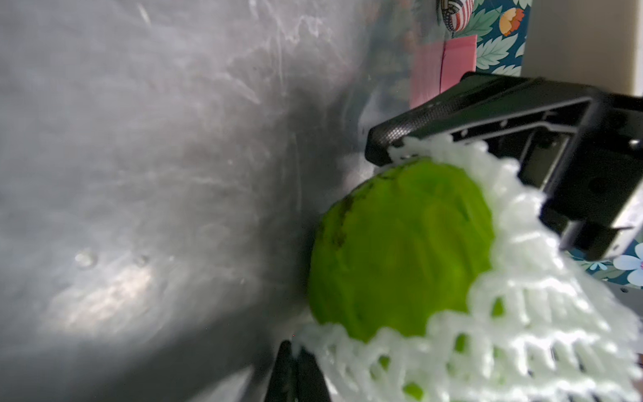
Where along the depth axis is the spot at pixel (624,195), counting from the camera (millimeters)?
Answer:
That's 118 mm.
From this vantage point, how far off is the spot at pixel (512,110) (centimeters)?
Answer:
Its depth is about 11.6 cm.
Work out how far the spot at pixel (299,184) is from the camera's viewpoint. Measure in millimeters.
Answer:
Estimated at 99 mm.
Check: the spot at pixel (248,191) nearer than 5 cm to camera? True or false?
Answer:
false
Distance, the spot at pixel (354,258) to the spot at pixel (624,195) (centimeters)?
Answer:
Around 11.5 cm, point to point.
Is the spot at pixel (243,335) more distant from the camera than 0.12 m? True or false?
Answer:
false
